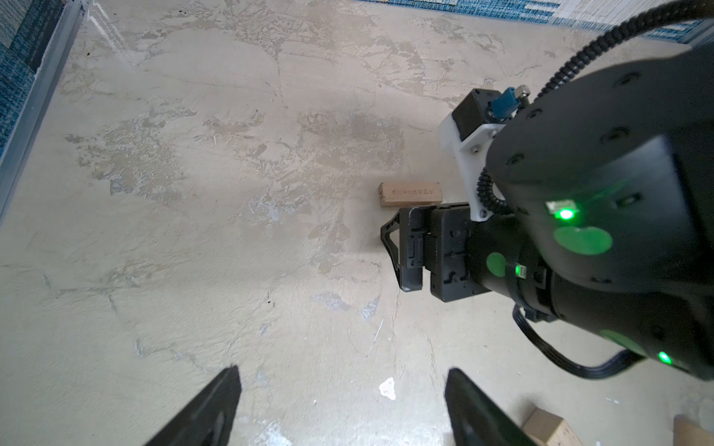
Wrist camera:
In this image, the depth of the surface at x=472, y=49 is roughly 42cm.
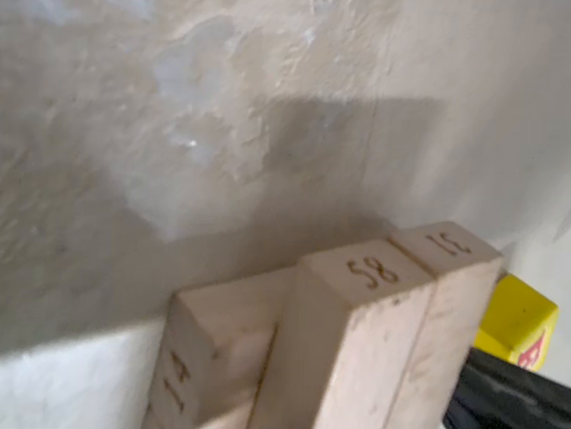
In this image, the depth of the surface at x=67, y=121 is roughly 8cm.
